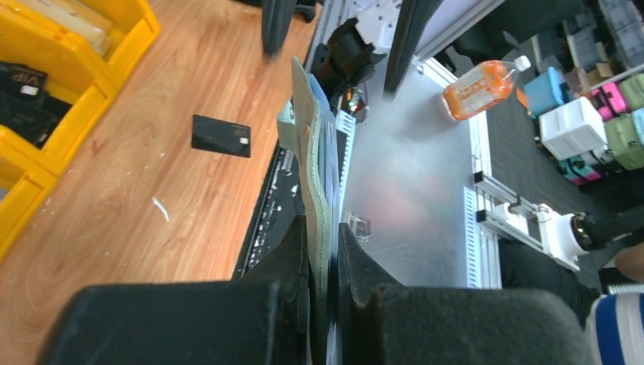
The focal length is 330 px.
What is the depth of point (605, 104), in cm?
350.9
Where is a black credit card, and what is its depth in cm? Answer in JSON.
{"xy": [222, 137], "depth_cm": 47.2}
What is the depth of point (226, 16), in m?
0.55
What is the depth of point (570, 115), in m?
3.27
